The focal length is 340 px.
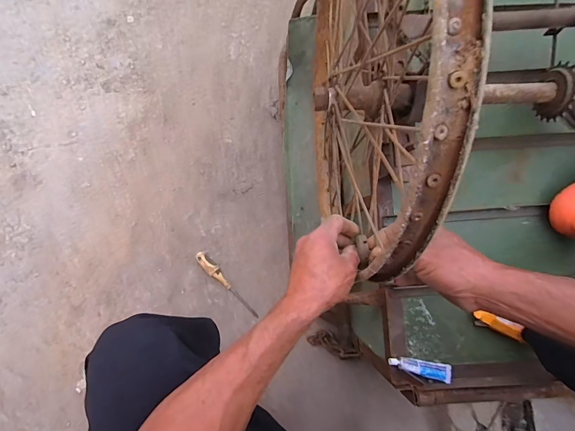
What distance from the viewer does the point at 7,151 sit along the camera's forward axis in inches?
35.49

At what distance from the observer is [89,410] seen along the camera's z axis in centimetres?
37.0

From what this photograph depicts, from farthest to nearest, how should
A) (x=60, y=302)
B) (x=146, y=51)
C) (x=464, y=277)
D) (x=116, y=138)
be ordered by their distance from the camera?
(x=146, y=51), (x=116, y=138), (x=60, y=302), (x=464, y=277)

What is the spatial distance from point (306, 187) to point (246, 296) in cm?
30.8

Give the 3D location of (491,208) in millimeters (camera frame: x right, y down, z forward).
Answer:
(349, -13, 625)

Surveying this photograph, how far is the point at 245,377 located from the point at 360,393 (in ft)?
1.902

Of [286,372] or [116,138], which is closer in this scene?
[286,372]

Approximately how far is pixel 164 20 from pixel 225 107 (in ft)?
1.266

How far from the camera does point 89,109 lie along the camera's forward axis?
0.970 metres

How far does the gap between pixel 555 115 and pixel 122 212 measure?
0.910m

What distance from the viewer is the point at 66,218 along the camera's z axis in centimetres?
85.7

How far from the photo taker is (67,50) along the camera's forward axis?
102.4 centimetres

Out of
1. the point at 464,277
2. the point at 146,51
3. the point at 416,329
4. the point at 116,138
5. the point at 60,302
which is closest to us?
the point at 464,277

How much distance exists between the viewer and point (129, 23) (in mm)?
1090

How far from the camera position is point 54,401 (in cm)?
74.2

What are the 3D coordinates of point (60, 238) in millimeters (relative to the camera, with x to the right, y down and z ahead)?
(-583, 59, 839)

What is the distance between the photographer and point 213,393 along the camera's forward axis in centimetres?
33.3

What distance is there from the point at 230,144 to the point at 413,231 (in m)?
0.739

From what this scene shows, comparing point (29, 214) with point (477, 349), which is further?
point (29, 214)

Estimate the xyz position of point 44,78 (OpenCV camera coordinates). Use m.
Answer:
(-0.732, -0.410, 0.976)

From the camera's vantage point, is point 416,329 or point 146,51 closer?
point 416,329

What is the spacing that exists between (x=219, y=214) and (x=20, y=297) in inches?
20.71

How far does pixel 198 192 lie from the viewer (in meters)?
0.932
